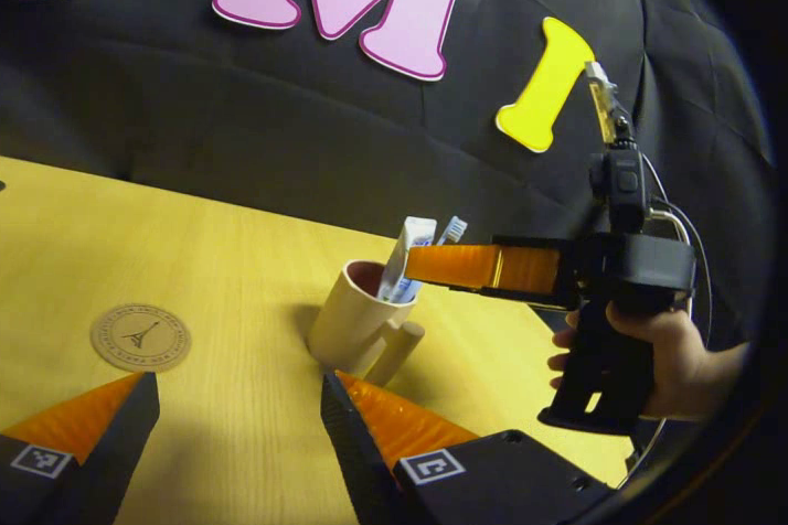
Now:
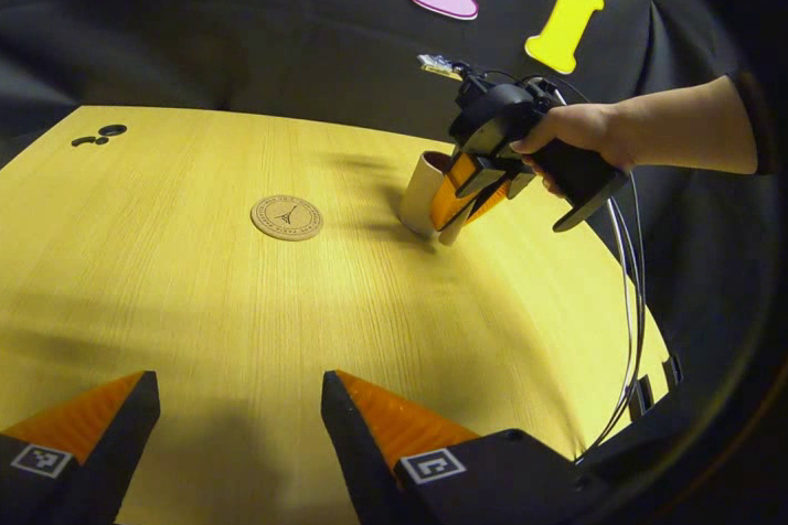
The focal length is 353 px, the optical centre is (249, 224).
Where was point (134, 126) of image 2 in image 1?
[14, 185]
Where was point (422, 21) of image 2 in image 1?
[372, 80]
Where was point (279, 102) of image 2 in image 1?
[185, 173]
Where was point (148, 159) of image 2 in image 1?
[6, 228]
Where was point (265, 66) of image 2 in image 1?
[172, 127]
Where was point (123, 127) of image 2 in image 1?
[1, 184]
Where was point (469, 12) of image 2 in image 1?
[434, 71]
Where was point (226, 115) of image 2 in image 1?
[122, 183]
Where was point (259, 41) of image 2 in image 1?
[168, 95]
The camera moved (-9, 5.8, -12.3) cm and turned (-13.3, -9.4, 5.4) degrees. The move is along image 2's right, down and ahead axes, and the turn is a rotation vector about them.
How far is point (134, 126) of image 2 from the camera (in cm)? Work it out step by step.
Match in image 1: (14, 185)
Lens distortion: too large to triangulate
Depth by eye ≈ 62.8 cm
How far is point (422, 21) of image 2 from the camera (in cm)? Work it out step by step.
Match in image 1: (372, 80)
Lens distortion: too large to triangulate
Depth by eye ≈ 49.4 cm
